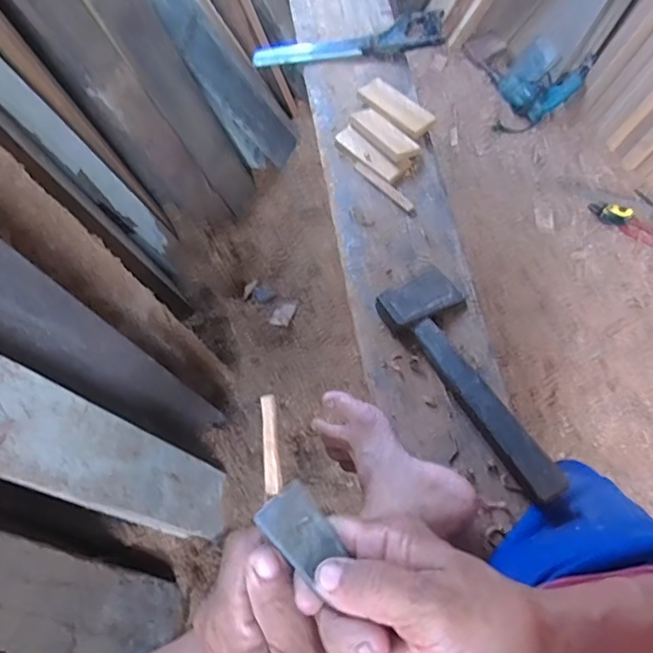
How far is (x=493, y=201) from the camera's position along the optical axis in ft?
4.967

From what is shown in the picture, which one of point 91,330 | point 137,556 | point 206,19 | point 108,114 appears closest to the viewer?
point 91,330

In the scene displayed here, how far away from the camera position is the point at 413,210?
2.670 ft

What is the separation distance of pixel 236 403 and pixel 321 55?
2.325 feet

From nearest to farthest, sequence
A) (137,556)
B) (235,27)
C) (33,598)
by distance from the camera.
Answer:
(33,598)
(137,556)
(235,27)

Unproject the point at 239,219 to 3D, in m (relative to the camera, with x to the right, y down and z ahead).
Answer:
(-0.238, -0.291, 1.454)

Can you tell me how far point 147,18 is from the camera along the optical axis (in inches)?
42.84

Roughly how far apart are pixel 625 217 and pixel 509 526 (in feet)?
3.646

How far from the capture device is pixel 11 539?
2.163 feet

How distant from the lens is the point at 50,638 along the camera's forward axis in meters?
0.706

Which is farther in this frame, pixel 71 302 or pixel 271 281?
pixel 271 281

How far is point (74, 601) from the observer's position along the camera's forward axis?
74.3 cm

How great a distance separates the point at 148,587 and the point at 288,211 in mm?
994

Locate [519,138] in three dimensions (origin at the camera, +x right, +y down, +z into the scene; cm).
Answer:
(56.4, -55.1, 155.6)

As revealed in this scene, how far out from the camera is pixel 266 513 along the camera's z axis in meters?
0.286

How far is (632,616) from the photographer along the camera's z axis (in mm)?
274

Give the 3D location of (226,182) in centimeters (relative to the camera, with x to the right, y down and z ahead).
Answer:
(-26.4, -38.0, 140.7)

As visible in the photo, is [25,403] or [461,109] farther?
[461,109]

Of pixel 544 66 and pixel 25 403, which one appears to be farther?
pixel 544 66

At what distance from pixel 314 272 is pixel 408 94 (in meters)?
0.535

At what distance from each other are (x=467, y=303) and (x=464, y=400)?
0.481 feet

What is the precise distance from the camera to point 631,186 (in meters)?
1.484

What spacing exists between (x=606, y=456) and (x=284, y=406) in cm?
76.2
